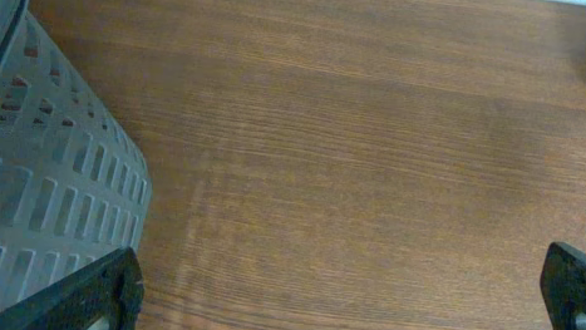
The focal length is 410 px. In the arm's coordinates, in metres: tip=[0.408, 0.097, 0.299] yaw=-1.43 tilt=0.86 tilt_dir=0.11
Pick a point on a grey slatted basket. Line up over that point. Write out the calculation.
Grey slatted basket: pixel (47, 181)
Spot straight below the gripper: (331, 290)
Offset right in the picture ≈ -0.158 m
Offset up in the picture ≈ 0.051 m
Picture right, in the arm's axes = (cos(yaw), sin(yaw)) = (cos(-1.43), sin(-1.43)) = (0.140, -0.990)
Picture up, in the arm's axes = (-sin(yaw), cos(yaw)) = (0.990, 0.140)
Move = offset right * picture right + offset up * picture up = -0.158 * (0.140, -0.990) + 0.051 * (0.990, 0.140) = (0.028, 0.164) m
Goal = tip + move = (0.408, 0.097) + (0.028, 0.164) = (0.436, 0.261) m
Length of the move = sqrt(0.028^2 + 0.164^2) = 0.166 m
Lined up before moving (within 0.02 m)? 0.166 >= 0.02, so no
